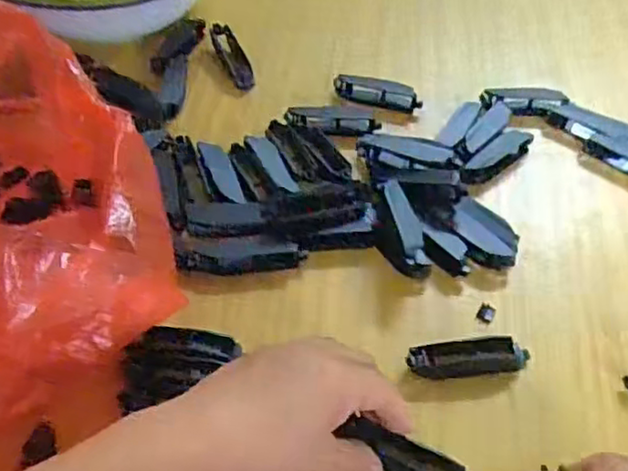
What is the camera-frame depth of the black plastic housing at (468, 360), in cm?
40.3
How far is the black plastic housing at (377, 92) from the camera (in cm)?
56.3
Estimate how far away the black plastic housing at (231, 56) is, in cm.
58.4
